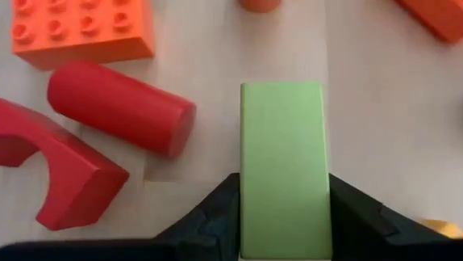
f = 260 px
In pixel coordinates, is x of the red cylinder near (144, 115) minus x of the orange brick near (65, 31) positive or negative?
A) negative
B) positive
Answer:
B)
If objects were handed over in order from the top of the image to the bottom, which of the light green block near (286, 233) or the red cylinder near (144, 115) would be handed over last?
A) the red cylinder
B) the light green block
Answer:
B)
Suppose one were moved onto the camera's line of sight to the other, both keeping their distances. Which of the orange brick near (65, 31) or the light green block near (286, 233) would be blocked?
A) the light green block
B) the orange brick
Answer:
B)
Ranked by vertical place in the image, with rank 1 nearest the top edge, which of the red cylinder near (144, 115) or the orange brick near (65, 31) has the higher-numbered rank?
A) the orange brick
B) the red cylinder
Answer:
B)
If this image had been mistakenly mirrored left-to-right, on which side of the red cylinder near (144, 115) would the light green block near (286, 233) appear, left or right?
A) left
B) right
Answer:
A)
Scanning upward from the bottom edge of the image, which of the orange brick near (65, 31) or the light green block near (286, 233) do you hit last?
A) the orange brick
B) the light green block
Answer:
A)
